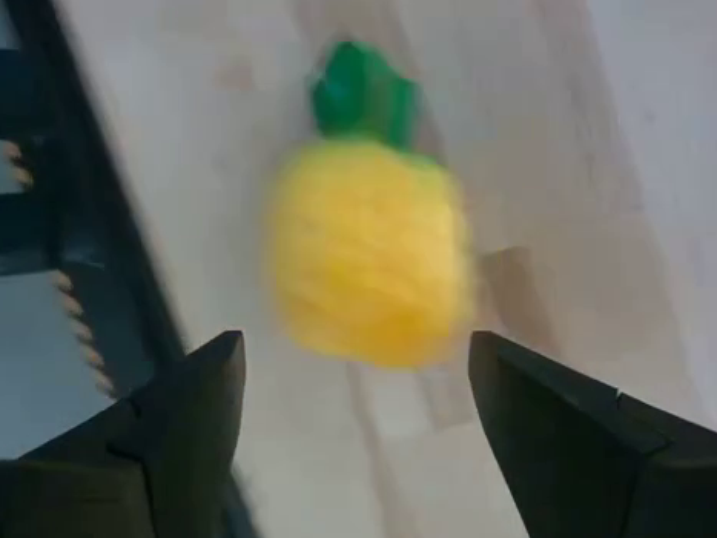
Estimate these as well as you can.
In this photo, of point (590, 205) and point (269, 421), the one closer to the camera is point (590, 205).
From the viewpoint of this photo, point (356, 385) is 6.1 in away.
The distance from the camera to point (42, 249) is 6.4 in.
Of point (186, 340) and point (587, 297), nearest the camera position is point (587, 297).
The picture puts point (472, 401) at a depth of 5.9 in.
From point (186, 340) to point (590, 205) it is 5.0 in.
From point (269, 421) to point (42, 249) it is 3.8 in.
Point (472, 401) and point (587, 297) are 1.7 in apart.
